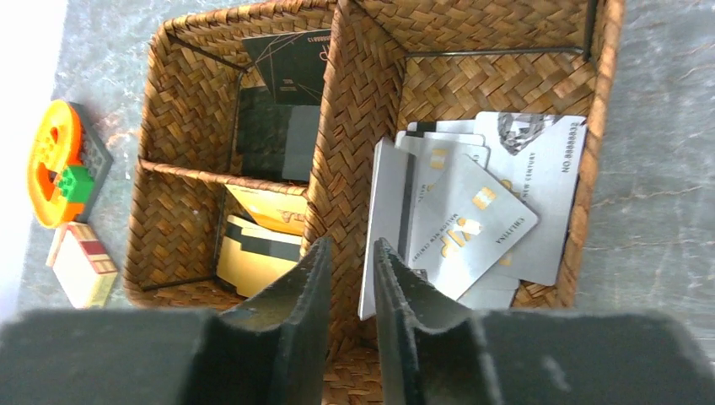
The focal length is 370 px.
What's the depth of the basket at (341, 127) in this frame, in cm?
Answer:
17.9 centimetres
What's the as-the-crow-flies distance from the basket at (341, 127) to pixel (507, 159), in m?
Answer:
0.089 metres
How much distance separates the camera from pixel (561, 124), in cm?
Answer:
18.1 centimetres
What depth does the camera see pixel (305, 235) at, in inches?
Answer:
6.7 inches
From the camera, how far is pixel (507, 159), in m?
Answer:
0.193 metres
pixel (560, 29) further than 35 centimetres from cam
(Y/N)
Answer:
N
